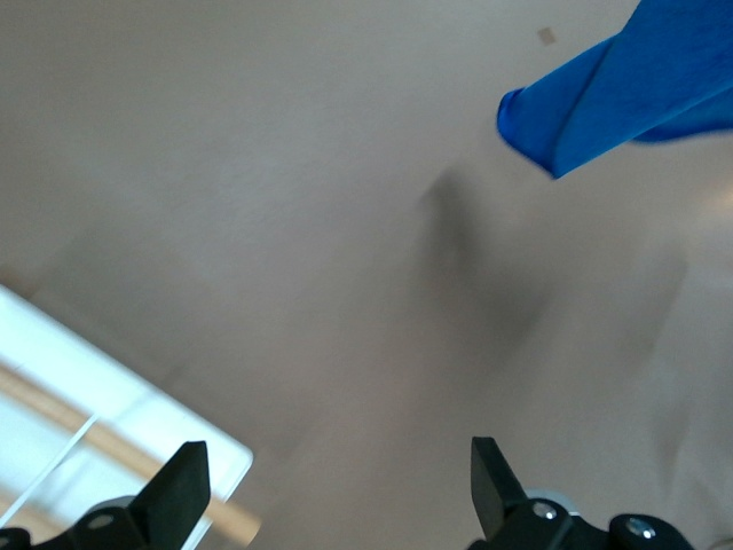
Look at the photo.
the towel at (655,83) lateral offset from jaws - right: 20.8 centimeters
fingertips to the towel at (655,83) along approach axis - 15.8 centimeters
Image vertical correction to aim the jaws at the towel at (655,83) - up
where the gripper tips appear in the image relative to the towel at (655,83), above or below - below
